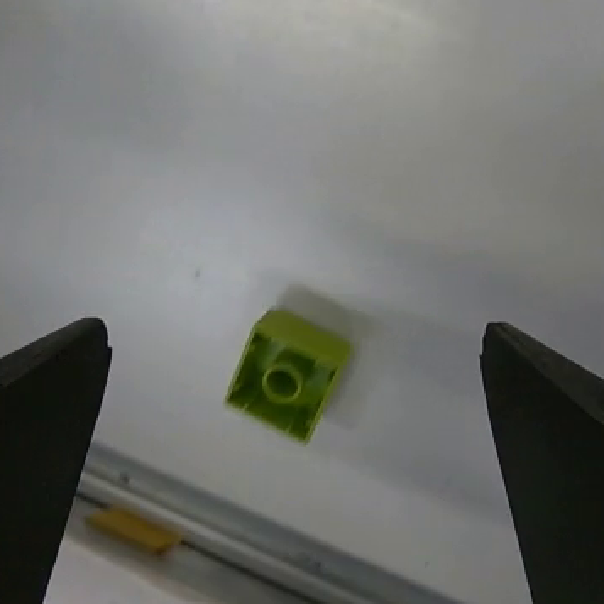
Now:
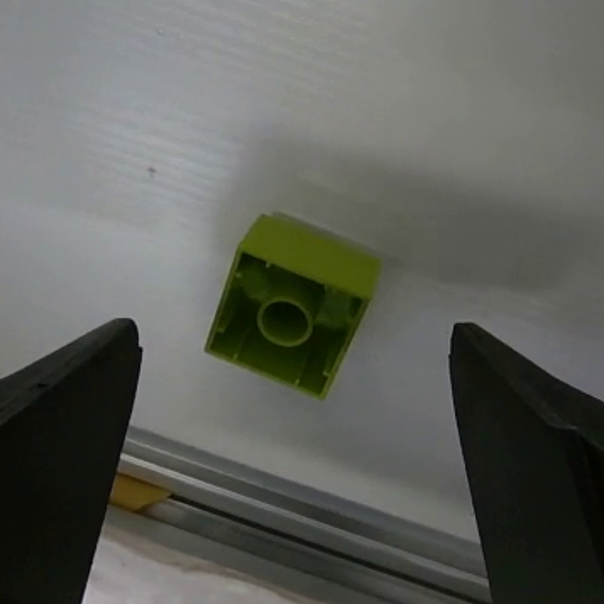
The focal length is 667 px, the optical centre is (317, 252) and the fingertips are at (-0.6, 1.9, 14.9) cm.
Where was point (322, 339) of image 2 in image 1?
[307, 398]
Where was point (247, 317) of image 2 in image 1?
[256, 379]
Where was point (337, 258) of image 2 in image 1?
[320, 339]
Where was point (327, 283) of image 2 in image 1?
[312, 357]
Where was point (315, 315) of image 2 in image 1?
[303, 381]
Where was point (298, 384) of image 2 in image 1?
[289, 432]
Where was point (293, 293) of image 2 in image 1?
[288, 364]
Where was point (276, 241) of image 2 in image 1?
[279, 326]
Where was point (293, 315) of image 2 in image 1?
[287, 380]
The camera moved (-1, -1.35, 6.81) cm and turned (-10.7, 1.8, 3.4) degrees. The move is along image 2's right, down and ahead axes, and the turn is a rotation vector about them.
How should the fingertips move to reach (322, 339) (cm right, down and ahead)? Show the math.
Match in image 1: (307, 398)
Lens distortion: small
With the camera's turn undone = (307, 398) rotated by (10.7, -1.8, -3.4) degrees = (291, 272)
Parallax in y = 272 − 339 = -67 px
Pixels from centre = 272 − 252 = 20 px
Depth = (focal length × move down − pixels from centre × move ahead) ÷ parallax = (667 × (-1.35) − 20 × 6.81) ÷ (-67) = (-900.45 − 136.2) ÷ (-67) = -1036.65 ÷ (-67) = 15.5 cm
Right of the camera = (x − centre x) × depth ÷ focal length = (322 − 317) × 15.5 ÷ 667 = 0.1 cm
Down from the camera = (y − centre y) × depth ÷ focal length = (339 − 252) × 15.5 ÷ 667 = 2.0 cm
Offset = (right, down, depth) − fingertips = (0.1, 2.0, 15.5) − (-0.6, 1.9, 14.9) = (0.7, 0.1, 0.6) cm
Would closing now pinch that exact spot? yes
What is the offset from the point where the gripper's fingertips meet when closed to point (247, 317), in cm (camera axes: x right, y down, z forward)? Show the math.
Match in image 1: (256, 379)
Lens distortion: small
With the camera's turn undone = (256, 379) rotated by (10.7, -1.8, -3.4) degrees = (240, 257)
Parallax in y = 257 − 317 = -60 px
Pixels from centre = 257 − 252 = 5 px
Depth = (focal length × move down − pixels from centre × move ahead) ÷ parallax = (667 × (-1.35) − 5 × 6.81) ÷ (-60) = (-900.45 − 34.05) ÷ (-60) = -934.5 ÷ (-60) = 15.6 cm
Right of the camera = (x − centre x) × depth ÷ focal length = (247 − 317) × 15.6 ÷ 667 = -1.6 cm
Down from the camera = (y − centre y) × depth ÷ focal length = (317 − 252) × 15.6 ÷ 667 = 1.5 cm
Offset = (right, down, depth) − fingertips = (-1.6, 1.5, 15.6) − (-0.6, 1.9, 14.9) = (-1.0, -0.4, 0.7) cm
Would closing now pinch that exact spot? maybe
